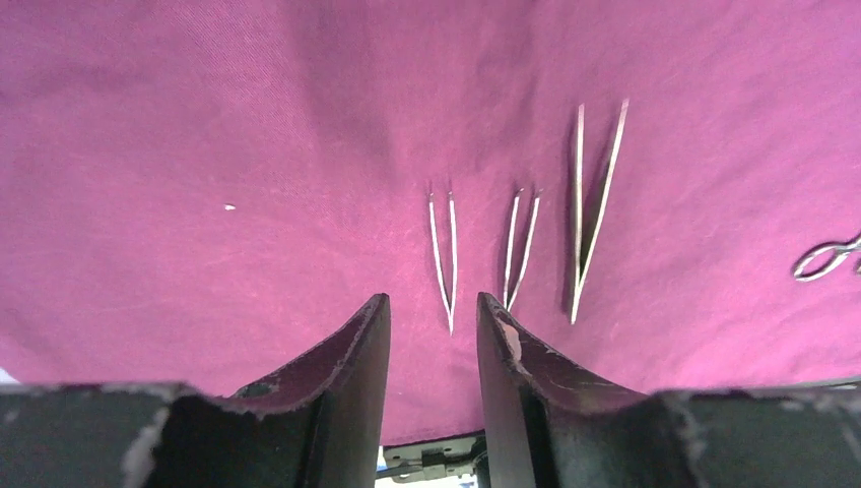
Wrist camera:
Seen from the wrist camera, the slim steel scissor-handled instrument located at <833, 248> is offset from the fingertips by twenty-two centimetres to the right.
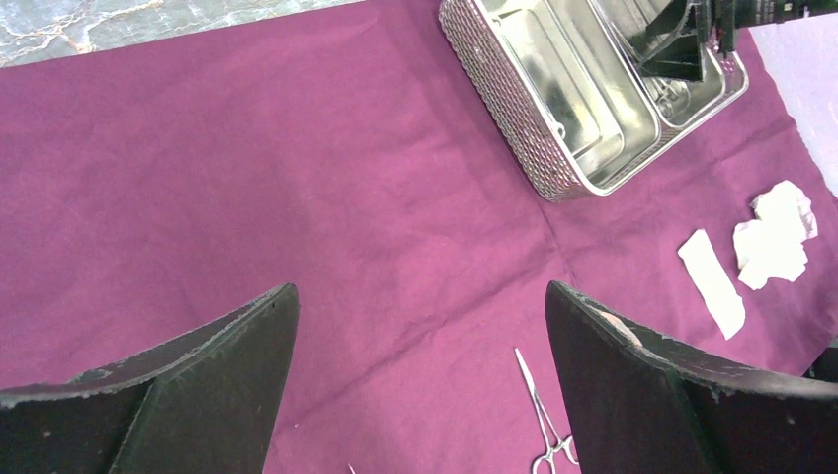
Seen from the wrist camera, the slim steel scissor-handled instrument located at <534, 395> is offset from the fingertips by ten centimetres to the right.
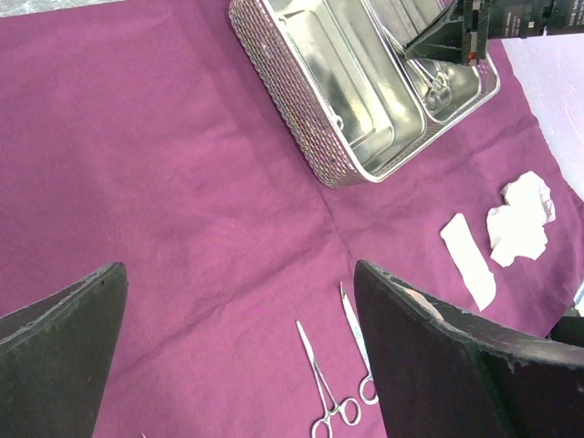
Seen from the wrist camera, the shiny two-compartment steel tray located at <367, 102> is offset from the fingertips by sixteen centimetres to the right.
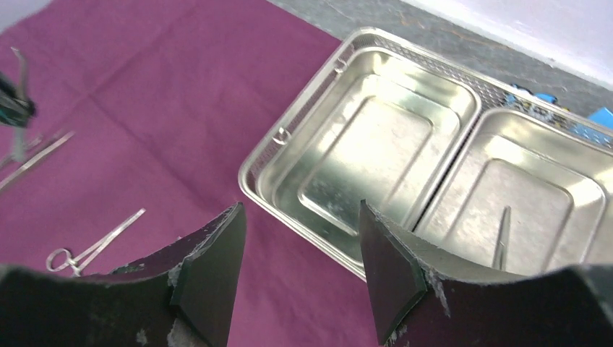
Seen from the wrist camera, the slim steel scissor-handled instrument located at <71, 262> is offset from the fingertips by twenty-eight centimetres to the left.
